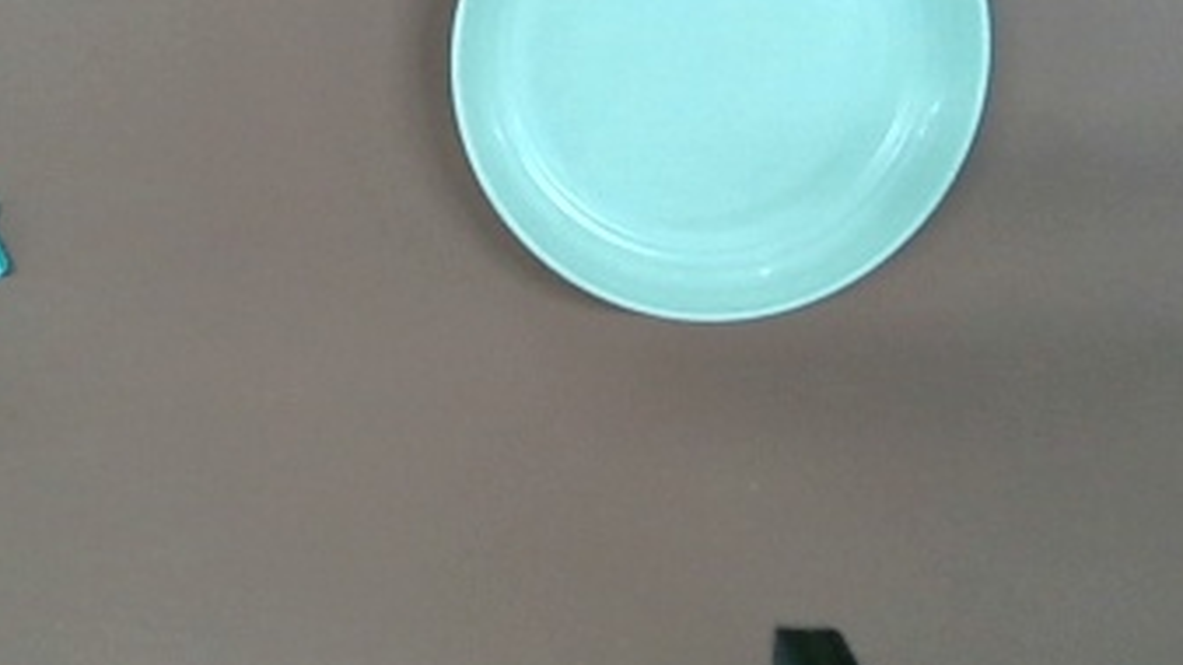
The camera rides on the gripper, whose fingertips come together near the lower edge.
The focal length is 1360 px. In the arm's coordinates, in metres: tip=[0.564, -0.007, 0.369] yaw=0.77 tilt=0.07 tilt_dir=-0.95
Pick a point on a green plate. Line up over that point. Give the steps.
Green plate: at (722, 54)
Spot straight below the gripper: (447, 138)
Offset right in the image ~ 0.106 m
Offset up in the image ~ 0.032 m
Image right, in the arm's axes = (cos(yaw), sin(yaw)) = (cos(0.77), sin(0.77)) = (0.718, 0.696)
Image up, in the arm's axes = (-sin(yaw), cos(yaw)) = (-0.696, 0.718)
Move = offset right * image right + offset up * image up = 0.106 * (0.718, 0.696) + 0.032 * (-0.696, 0.718) = (0.054, 0.097) m
Goal = tip + move = (0.564, -0.007) + (0.054, 0.097) = (0.618, 0.090) m
Length of the move = sqrt(0.054**2 + 0.097**2) = 0.111 m
Lined up to begin with (within 0.02 m)? 0.111 >= 0.02, so no
